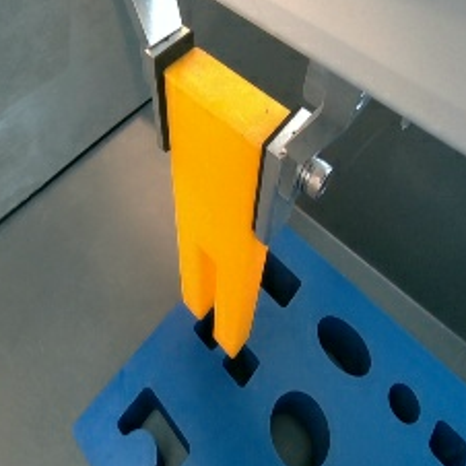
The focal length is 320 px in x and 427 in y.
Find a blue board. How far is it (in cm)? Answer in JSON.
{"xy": [382, 419], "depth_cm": 23.5}
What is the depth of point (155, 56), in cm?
12.5
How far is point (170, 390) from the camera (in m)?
0.248
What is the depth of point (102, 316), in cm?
33.1
